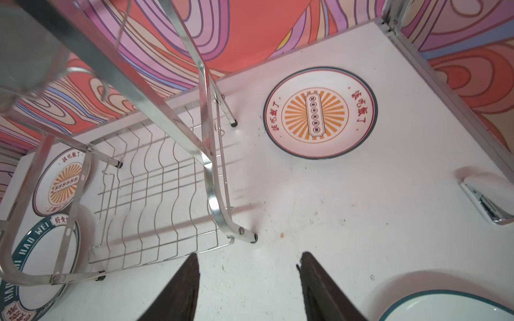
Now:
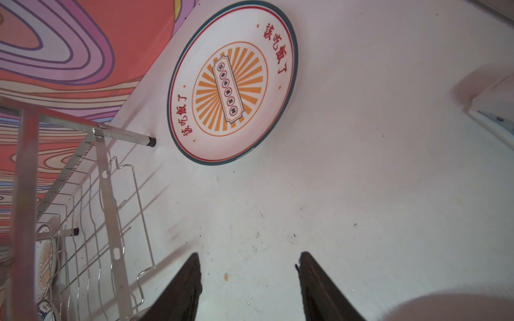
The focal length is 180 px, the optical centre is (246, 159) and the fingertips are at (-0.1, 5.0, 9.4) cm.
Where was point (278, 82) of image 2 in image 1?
[357, 126]
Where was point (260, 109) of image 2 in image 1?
[338, 136]
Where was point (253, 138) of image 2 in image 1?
[330, 152]
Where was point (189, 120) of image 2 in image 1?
[278, 122]
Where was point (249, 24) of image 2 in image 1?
[342, 84]
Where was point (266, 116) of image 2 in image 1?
[343, 142]
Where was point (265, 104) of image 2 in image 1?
[343, 135]
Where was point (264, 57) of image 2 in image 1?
[348, 108]
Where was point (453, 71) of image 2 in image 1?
[456, 162]
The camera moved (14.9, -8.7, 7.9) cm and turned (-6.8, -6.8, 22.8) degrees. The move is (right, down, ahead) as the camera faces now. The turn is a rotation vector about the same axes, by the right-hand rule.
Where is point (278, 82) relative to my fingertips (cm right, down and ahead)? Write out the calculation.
Match in image 1: (357, 126)
Lens distortion: small
With the camera's turn undone = (357, 126) rotated by (6.8, 6.8, -22.8) degrees = (365, 49)
Disparity in x = 365 - 278 = 87 px
Pixels from centre = 365 - 246 = 119 px
Depth = (focal length · move right - pixels from centre · move ahead) / disparity = (180 · 14.9 - 119 · 7.9) / 87 = (2682 - 940.1) / 87 = 1741.9 / 87 = 20.0 cm
Right of the camera ≈ 3.6 cm
Down from the camera ≈ -8.1 cm
Offset = (right, down, depth) - fingertips = (3.6, -8.1, 20.0) - (-0.1, 5.0, 9.4) = (3.7, -13.1, 10.6) cm
Is that point where the fingertips would close? no
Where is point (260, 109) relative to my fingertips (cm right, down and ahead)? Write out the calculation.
Match in image 1: (338, 136)
Lens distortion: small
With the camera's turn undone = (338, 136) rotated by (6.8, 6.8, -22.8) degrees = (347, 70)
Disparity in x = 347 - 260 = 87 px
Pixels from centre = 347 - 246 = 101 px
Depth = (focal length · move right - pixels from centre · move ahead) / disparity = (180 · 14.9 - 101 · 7.9) / 87 = (2682 - 797.9) / 87 = 1884.1 / 87 = 21.7 cm
Right of the camera ≈ 1.6 cm
Down from the camera ≈ -5.7 cm
Offset = (right, down, depth) - fingertips = (1.6, -5.7, 21.7) - (-0.1, 5.0, 9.4) = (1.7, -10.7, 12.3) cm
Is that point where the fingertips would close? no
